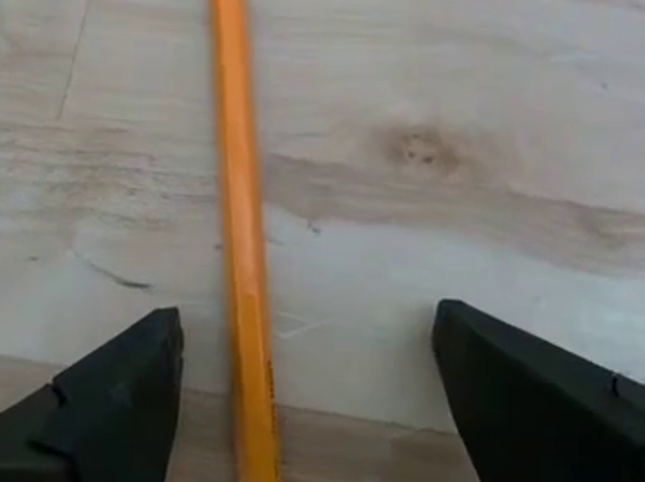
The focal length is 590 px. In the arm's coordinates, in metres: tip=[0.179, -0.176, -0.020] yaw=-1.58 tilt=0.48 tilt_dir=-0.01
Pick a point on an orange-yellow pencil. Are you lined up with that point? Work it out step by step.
Orange-yellow pencil: at (237, 201)
Where the gripper would land: (304, 324)
Error right in the picture ≈ -0.012 m
Error up in the picture ≈ 0.022 m
Picture right, in the arm's axes = (cos(yaw), sin(yaw)) = (cos(-1.58), sin(-1.58)) = (-0.009, -1.000)
Picture up, in the arm's axes = (-sin(yaw), cos(yaw)) = (1.000, -0.009)
Move = error right · picture right + error up · picture up = -0.012 · (-0.009, -1.000) + 0.022 · (1.000, -0.009) = (0.022, 0.012) m
Goal = tip + move = (0.179, -0.176) + (0.022, 0.012) = (0.201, -0.164) m
Length of the move = √(0.022² + 0.012²) = 0.025 m
Lined up (within 0.02 m)? 0.025 ≥ 0.02, so no
